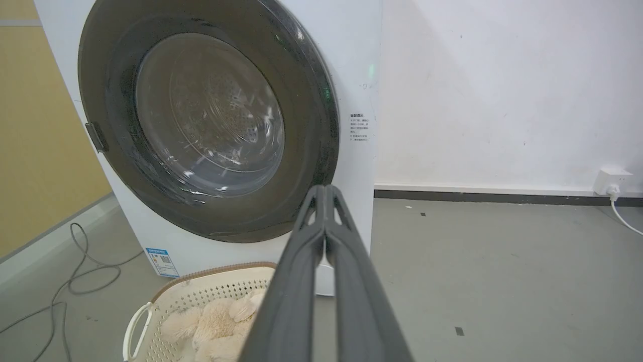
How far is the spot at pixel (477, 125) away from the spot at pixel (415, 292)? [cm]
61.8 centimeters.
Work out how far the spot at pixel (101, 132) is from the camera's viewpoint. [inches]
18.4 inches.
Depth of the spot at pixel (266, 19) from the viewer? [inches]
12.9 inches.
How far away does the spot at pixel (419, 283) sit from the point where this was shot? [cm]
68.7 centimeters.
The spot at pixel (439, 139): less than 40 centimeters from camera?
No.
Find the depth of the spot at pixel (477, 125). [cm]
86.9 centimeters.
